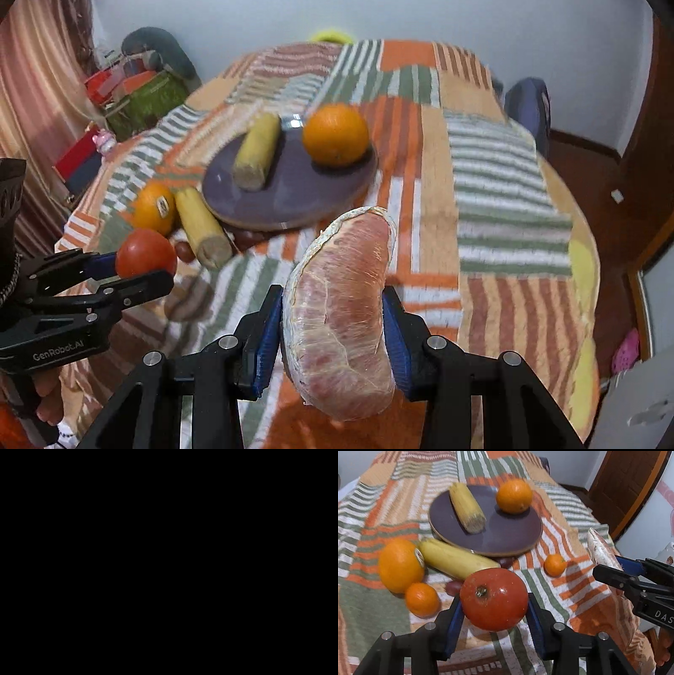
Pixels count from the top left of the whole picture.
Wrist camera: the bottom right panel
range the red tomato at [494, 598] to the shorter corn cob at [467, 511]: 0.159 meters
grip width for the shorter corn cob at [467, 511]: 0.036 meters
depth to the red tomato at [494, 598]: 0.091 meters
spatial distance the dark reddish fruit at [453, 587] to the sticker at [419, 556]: 0.051 meters
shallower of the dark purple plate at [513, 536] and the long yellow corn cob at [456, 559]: The long yellow corn cob
